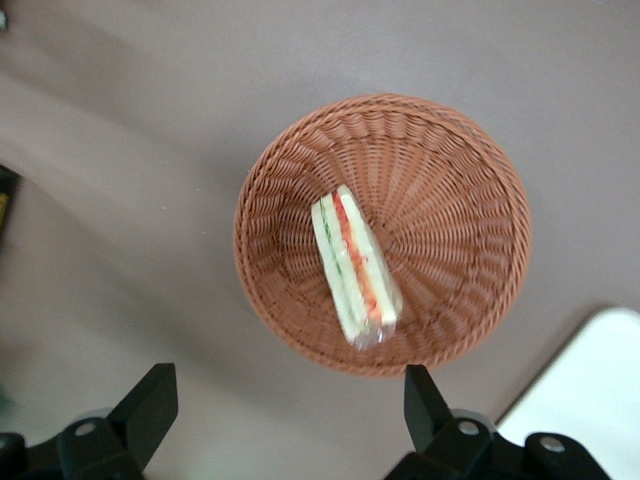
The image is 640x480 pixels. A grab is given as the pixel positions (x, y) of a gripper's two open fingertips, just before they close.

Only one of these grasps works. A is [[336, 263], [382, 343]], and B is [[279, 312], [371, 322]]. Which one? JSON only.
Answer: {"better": "A", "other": "finger_hits_object"}

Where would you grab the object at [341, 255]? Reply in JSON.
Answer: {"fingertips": [[325, 309], [395, 269]]}

